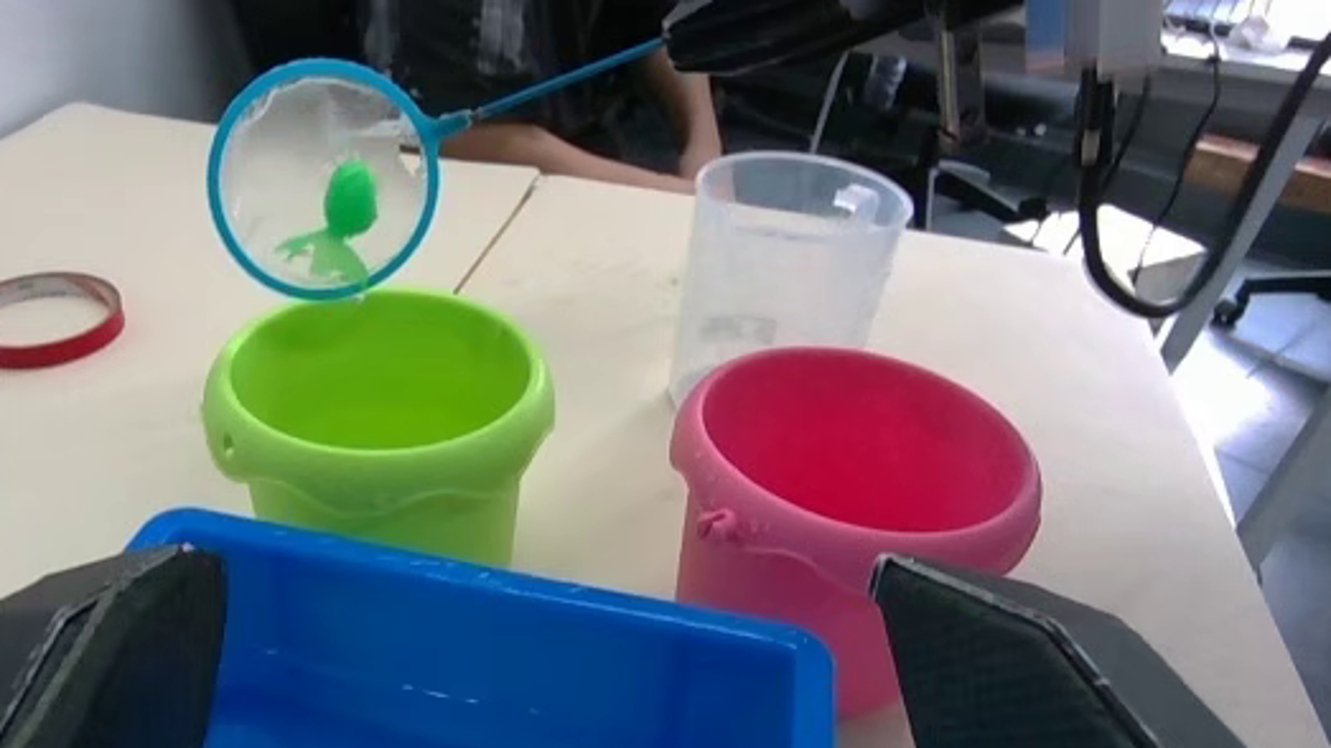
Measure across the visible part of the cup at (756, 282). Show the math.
Physical span ~ 8.5 cm
Opposite edges: (687, 273), (879, 299)
Apparent span = sqrt((879 - 687)**2 + (299 - 273)**2) = 194 px
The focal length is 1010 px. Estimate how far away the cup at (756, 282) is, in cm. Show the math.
Depth = focal length * physical span / apparent span = 1010 * 8.5 / 194 = 44.3 cm
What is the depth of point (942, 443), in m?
0.338
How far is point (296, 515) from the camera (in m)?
0.309
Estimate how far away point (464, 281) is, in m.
0.604
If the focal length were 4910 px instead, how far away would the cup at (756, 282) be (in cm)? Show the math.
Depth = focal length * physical span / apparent span = 4910 * 8.5 / 194 = 215.1 cm
